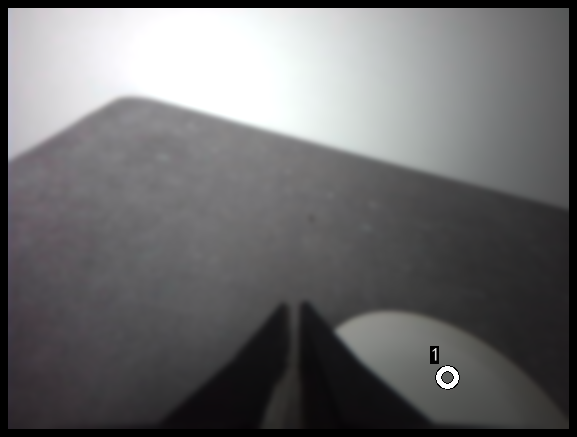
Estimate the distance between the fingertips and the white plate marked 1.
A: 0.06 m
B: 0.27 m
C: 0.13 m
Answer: B
